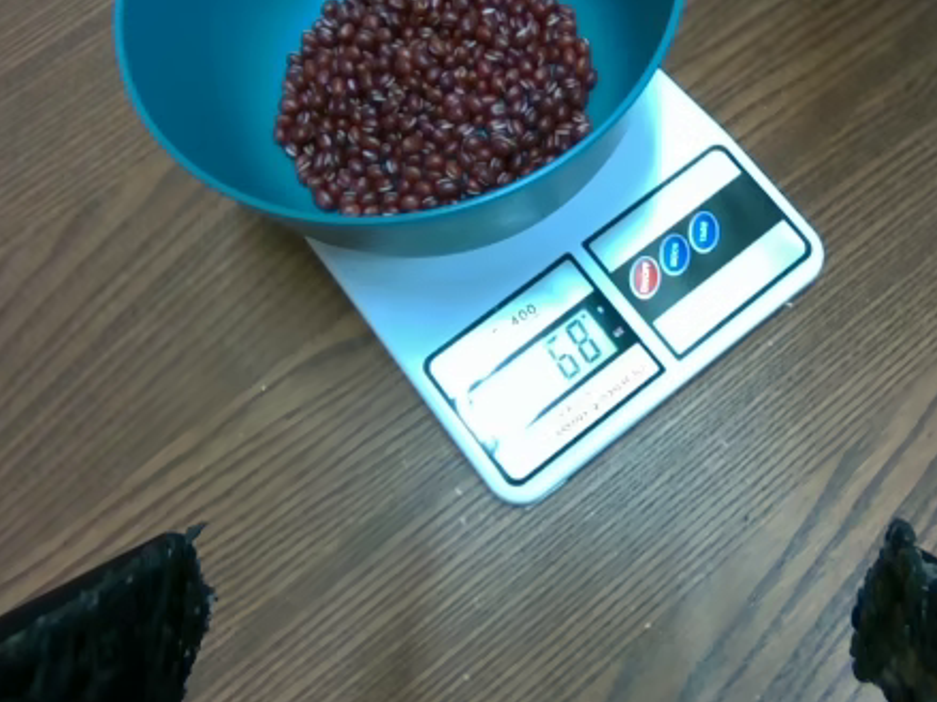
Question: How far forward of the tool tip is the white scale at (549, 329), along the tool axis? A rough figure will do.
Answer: 6 in

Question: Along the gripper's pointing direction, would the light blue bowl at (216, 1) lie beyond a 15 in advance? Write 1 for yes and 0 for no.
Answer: 0

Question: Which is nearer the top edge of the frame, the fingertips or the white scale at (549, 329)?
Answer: the white scale at (549, 329)

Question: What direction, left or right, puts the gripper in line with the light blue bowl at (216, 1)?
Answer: left

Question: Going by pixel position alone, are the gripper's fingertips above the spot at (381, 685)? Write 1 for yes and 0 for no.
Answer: 1

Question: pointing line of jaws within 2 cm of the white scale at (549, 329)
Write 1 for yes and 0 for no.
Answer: 0

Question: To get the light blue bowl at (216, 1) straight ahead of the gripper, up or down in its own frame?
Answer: up

